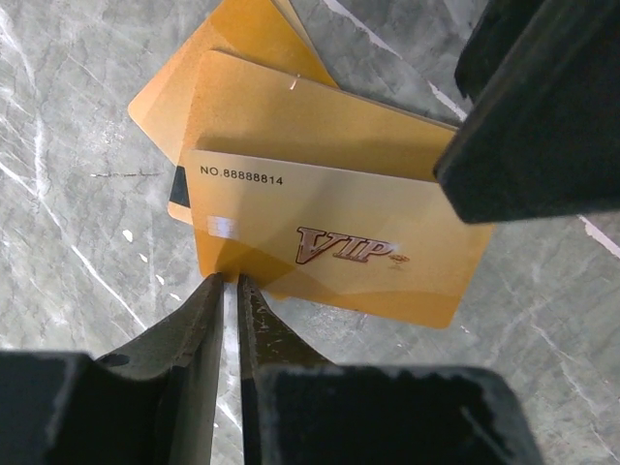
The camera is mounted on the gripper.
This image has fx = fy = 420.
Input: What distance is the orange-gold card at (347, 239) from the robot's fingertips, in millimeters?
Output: 44 mm.
